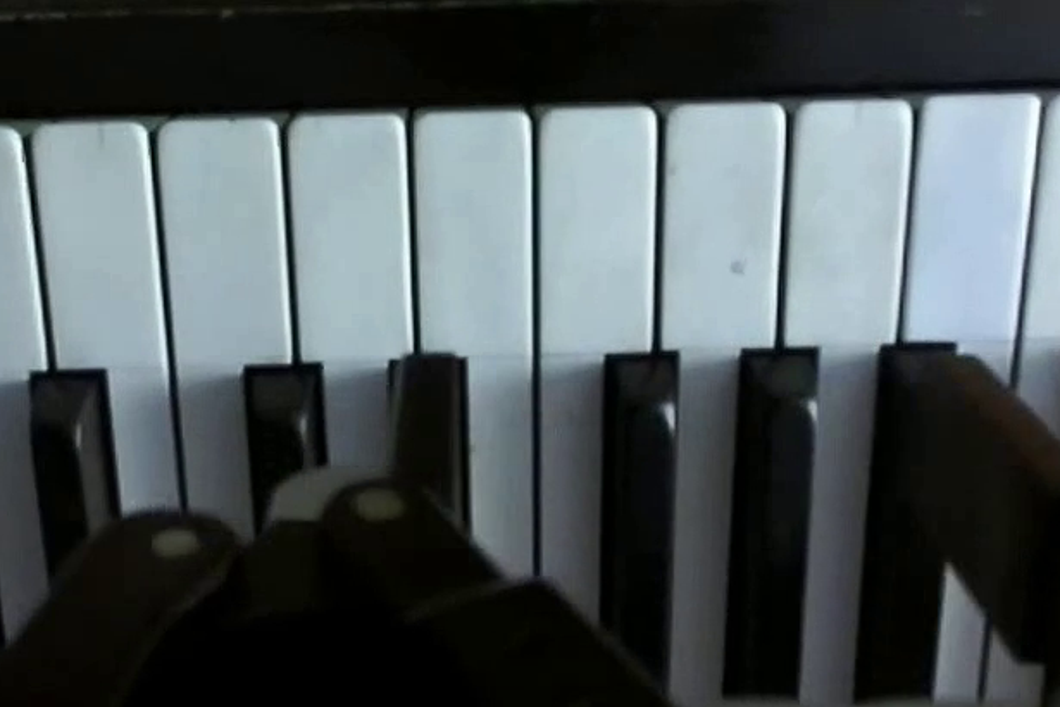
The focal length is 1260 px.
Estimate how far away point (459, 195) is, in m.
0.24
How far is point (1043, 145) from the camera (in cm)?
23.8
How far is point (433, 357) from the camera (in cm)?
22.9
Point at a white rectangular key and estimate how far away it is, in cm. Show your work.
Position in the image: (467, 145)
Edge pixels: (421, 343), (533, 342)
Span in the image = sqrt((533 - 421)^2 + (343 - 342)^2) = 112 px
True span ≈ 2.2 cm
Distance from the camera = focal length * true span / span in the image = 1260 * 2.2 / 112 = 24.8 cm
